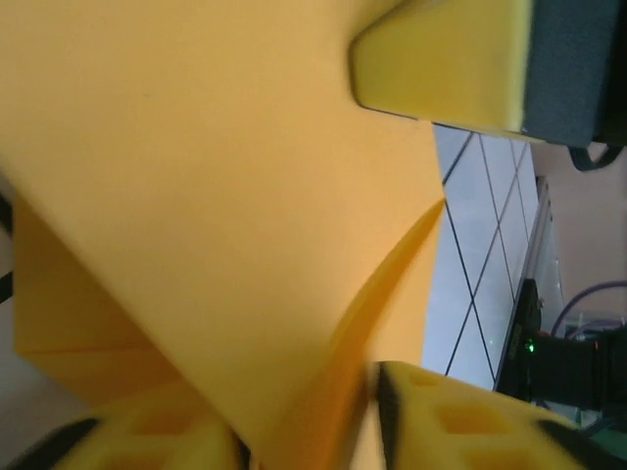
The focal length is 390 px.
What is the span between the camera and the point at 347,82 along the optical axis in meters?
0.089

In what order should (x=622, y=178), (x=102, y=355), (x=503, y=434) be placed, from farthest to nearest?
(x=622, y=178), (x=102, y=355), (x=503, y=434)

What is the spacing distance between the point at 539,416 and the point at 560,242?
674 mm

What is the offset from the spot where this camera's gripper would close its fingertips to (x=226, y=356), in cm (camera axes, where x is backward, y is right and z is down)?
(2.6, -1.6, -1.3)

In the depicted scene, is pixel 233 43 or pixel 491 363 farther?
pixel 491 363

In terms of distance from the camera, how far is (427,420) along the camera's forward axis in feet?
0.207

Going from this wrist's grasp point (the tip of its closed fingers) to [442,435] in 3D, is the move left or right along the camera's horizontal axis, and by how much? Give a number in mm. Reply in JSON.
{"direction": "right", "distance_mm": 19}

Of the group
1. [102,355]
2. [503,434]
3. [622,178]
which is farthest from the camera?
[622,178]

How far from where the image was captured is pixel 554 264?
0.607 m

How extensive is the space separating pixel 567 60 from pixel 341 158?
56mm

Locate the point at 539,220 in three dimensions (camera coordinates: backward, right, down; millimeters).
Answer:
(-520, 308, -22)

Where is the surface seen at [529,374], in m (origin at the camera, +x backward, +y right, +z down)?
(-0.363, 0.206, 0.130)

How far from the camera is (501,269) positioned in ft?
1.194

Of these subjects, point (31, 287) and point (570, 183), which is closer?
point (31, 287)

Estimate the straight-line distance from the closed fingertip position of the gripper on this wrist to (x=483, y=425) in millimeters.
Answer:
38

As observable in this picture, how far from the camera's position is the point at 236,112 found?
0.068m

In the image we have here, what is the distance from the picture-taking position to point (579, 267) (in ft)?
2.098

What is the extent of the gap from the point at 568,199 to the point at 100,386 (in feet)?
2.190

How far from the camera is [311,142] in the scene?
0.266 feet

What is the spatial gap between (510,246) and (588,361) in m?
0.123

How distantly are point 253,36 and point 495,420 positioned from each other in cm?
8.1

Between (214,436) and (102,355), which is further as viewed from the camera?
(102,355)

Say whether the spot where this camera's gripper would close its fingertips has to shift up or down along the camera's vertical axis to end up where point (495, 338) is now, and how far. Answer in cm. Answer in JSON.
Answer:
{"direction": "down", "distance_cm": 5.6}

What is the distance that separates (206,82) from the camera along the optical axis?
0.062 metres

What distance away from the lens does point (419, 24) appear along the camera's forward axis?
0.083m

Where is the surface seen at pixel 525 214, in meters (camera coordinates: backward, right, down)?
(-0.455, 0.253, -0.027)
